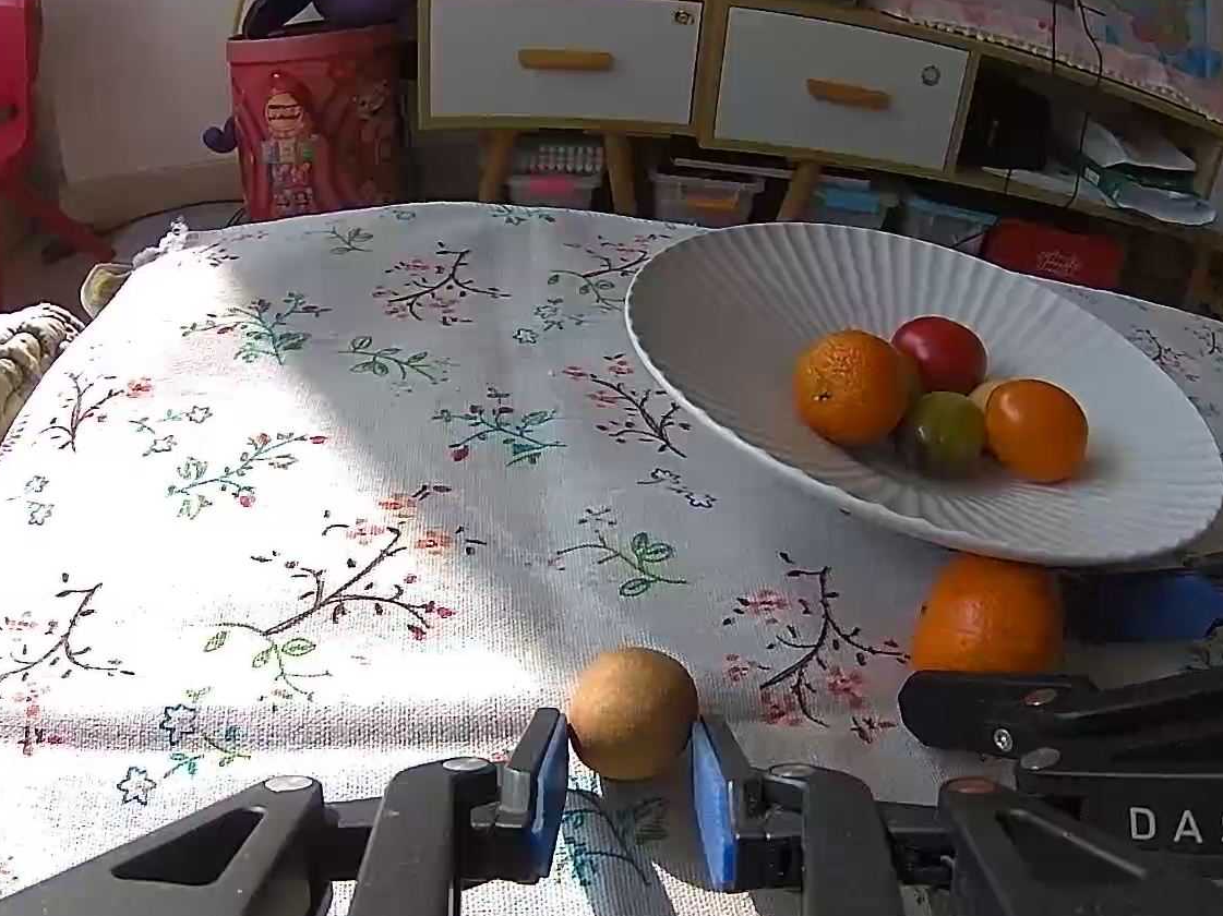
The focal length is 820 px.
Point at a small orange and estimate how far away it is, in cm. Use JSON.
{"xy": [849, 381], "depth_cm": 23.3}
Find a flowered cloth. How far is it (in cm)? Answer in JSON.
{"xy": [327, 509], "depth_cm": 21.8}
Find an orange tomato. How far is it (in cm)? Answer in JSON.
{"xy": [1036, 431], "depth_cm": 23.0}
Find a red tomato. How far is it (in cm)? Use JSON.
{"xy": [946, 351], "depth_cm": 26.7}
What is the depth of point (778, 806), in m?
0.108
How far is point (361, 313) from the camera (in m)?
0.297
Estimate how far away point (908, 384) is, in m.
0.251
